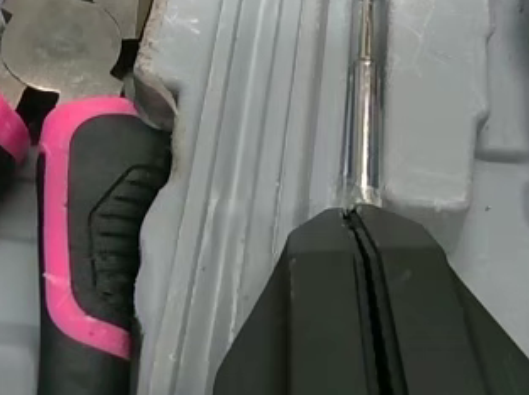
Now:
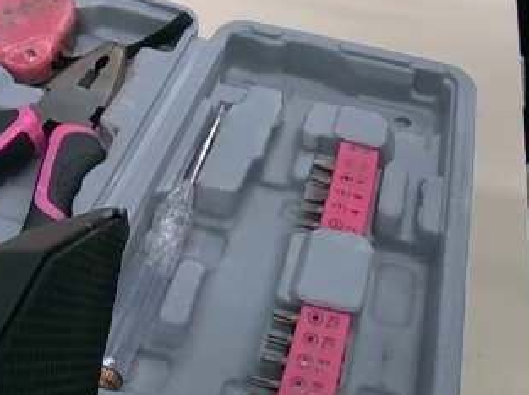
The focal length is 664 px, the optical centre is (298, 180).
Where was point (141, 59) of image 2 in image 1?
out of view
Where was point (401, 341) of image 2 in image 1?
out of view
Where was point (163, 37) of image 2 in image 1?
out of view
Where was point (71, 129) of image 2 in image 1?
[84, 111]
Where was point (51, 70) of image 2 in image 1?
out of view
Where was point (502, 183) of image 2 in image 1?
out of view
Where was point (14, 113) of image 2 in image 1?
out of view
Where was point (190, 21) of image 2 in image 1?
out of view
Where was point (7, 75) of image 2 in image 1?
out of view
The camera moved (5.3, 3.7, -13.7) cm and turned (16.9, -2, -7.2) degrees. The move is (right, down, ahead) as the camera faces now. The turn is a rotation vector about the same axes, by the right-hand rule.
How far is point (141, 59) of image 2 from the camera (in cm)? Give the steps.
Same point in image 1: out of view, so can't triangulate
Depth ≈ 28.9 cm
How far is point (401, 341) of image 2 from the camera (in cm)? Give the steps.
Same point in image 1: out of view, so can't triangulate
Depth ≈ 21.6 cm
